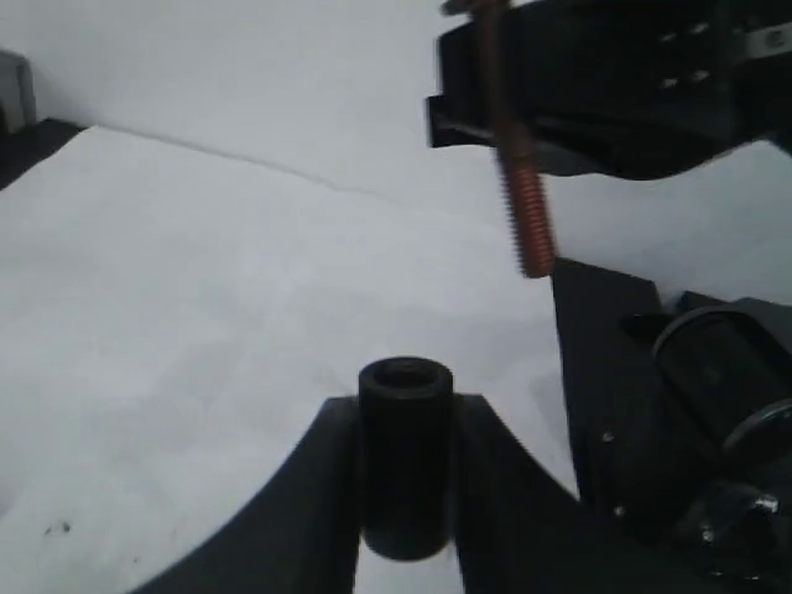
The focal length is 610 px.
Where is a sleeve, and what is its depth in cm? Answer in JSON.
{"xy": [405, 477], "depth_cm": 10.4}
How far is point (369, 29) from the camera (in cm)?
63.7
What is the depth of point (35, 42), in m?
0.720
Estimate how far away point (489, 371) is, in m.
0.585
